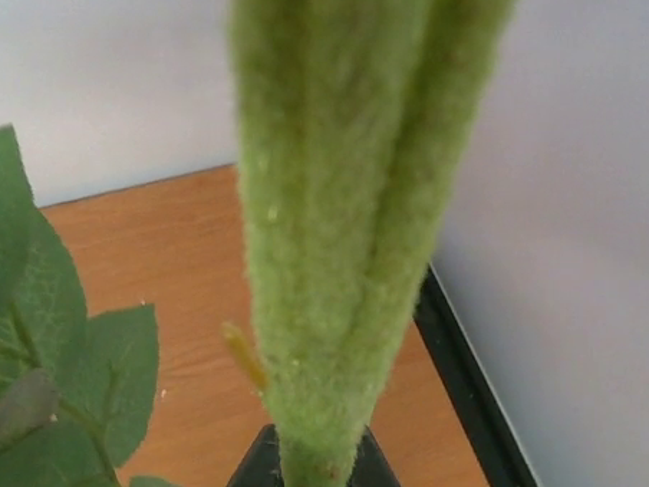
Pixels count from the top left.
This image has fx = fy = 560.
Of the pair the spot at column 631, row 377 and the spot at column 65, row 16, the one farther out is the spot at column 65, row 16.
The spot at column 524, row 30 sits 32.6 centimeters from the camera.
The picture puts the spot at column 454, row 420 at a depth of 41.3 centimeters.
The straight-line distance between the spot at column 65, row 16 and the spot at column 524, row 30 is 30.6 centimeters.
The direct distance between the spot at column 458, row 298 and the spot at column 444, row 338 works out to 3.7 centimeters.
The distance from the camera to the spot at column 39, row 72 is 41.6 centimeters.
